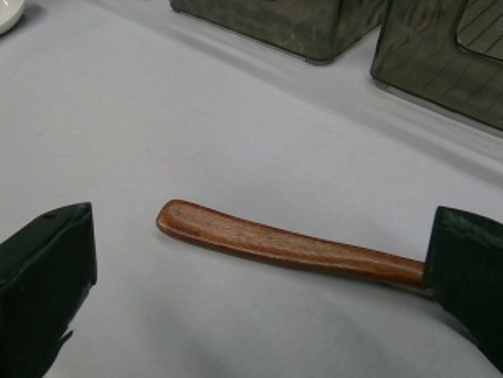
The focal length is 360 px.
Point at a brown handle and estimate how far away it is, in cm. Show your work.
Position in the image: (269, 245)
Edge pixels: (285, 266), (294, 233)
Size in the image = √((294 - 285)² + (266 - 233)²) = 34 px
True size ≈ 1.3 cm
Depth = focal length · true size / size in the image = 360 · 1.3 / 34 = 13.8 cm
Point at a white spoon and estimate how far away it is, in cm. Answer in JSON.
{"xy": [2, 12], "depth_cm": 28.8}
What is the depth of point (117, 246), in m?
0.15
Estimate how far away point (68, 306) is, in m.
0.07
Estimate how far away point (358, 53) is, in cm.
21.8
